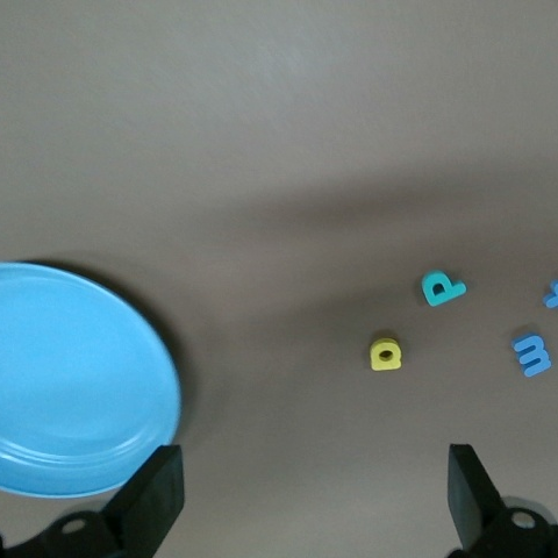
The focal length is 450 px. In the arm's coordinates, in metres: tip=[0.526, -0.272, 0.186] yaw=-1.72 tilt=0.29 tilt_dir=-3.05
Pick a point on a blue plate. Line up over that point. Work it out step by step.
Blue plate: pixel (74, 384)
Where the gripper would land: (312, 275)
Gap right in the image ≈ -0.190 m
Gap up in the image ≈ -0.077 m
Image right, in the arm's axes = (cos(yaw), sin(yaw)) = (cos(-1.72), sin(-1.72)) = (-0.149, -0.989)
Image up, in the arm's axes = (-sin(yaw), cos(yaw)) = (0.989, -0.149)
Move = gap right * image right + gap up * image up = -0.190 * (-0.149, -0.989) + (-0.077) * (0.989, -0.149) = (-0.048, 0.199) m
New position = tip + move = (0.526, -0.272) + (-0.048, 0.199) = (0.478, -0.073) m
Length of the move = sqrt((-0.048)^2 + 0.199^2) = 0.205 m
Lined up before moving (within 0.02 m)? 0.205 >= 0.02, so no
